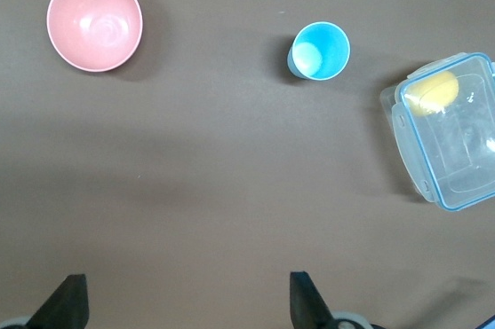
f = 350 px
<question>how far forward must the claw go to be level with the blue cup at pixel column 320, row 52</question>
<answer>37.7 cm</answer>
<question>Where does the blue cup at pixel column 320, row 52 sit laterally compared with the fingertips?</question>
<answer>right: 17.8 cm</answer>
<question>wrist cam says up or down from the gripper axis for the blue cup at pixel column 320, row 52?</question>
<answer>up</answer>
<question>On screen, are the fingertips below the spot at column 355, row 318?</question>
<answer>no</answer>
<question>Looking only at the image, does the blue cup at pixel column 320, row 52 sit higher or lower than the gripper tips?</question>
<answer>higher</answer>
